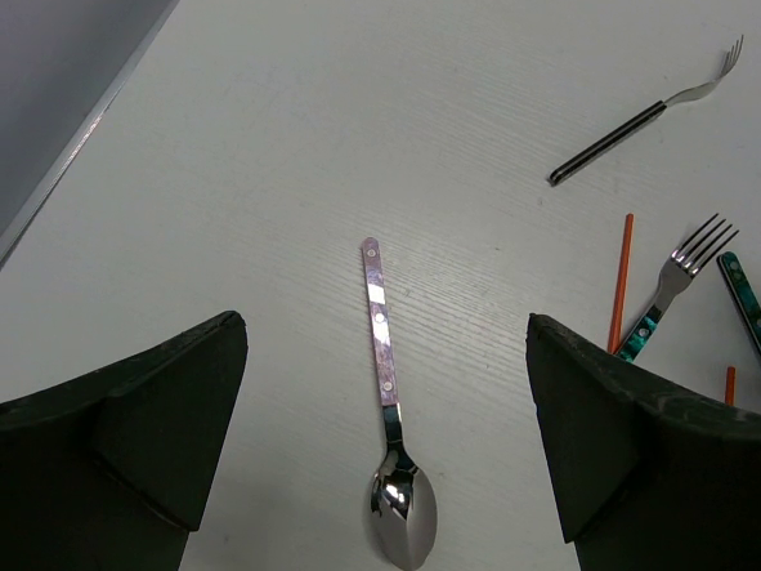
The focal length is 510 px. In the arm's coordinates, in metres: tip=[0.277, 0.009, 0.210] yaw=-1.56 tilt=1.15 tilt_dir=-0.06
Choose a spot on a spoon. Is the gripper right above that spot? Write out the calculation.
Spoon: at (402, 500)
Spot straight below the gripper: (355, 367)
Gap right in the picture ≈ 0.028 m
Gap up in the picture ≈ -0.080 m
Picture right, in the arm's axes = (cos(yaw), sin(yaw)) = (cos(-1.56), sin(-1.56)) = (0.011, -1.000)
Picture up, in the arm's axes = (-sin(yaw), cos(yaw)) = (1.000, 0.011)
Move = gap right × picture right + gap up × picture up = 0.028 × (0.011, -1.000) + (-0.080) × (1.000, 0.011) = (-0.080, -0.029) m
Target = tip + move = (0.277, 0.009) + (-0.080, -0.029) = (0.197, -0.020) m
Length of the move = √((-0.080)² + (-0.029)²) = 0.085 m
Lined up (within 0.02 m)? 0.085 ≥ 0.02, so no
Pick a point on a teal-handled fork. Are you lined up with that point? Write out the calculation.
Teal-handled fork: at (688, 261)
Spot straight below the gripper: (355, 367)
Gap right in the picture ≈ 0.250 m
Gap up in the picture ≈ 0.080 m
Picture right, in the arm's axes = (cos(yaw), sin(yaw)) = (cos(-1.56), sin(-1.56)) = (0.011, -1.000)
Picture up, in the arm's axes = (-sin(yaw), cos(yaw)) = (1.000, 0.011)
Move = gap right × picture right + gap up × picture up = 0.250 × (0.011, -1.000) + 0.080 × (1.000, 0.011) = (0.083, -0.249) m
Target = tip + move = (0.277, 0.009) + (0.083, -0.249) = (0.360, -0.240) m
Length of the move = √(0.083² + (-0.249)²) = 0.262 m
Lined up (within 0.02 m)? 0.262 ≥ 0.02, so no
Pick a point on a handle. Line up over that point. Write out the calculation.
Handle: at (580, 161)
Spot straight below the gripper: (355, 367)
Gap right in the picture ≈ 0.167 m
Gap up in the picture ≈ 0.155 m
Picture right, in the arm's axes = (cos(yaw), sin(yaw)) = (cos(-1.56), sin(-1.56)) = (0.011, -1.000)
Picture up, in the arm's axes = (-sin(yaw), cos(yaw)) = (1.000, 0.011)
Move = gap right × picture right + gap up × picture up = 0.167 × (0.011, -1.000) + 0.155 × (1.000, 0.011) = (0.157, -0.165) m
Target = tip + move = (0.277, 0.009) + (0.157, -0.165) = (0.434, -0.156) m
Length of the move = √(0.157² + (-0.165)²) = 0.228 m
Lined up before the move (within 0.02 m)? 0.228 ≥ 0.02, so no
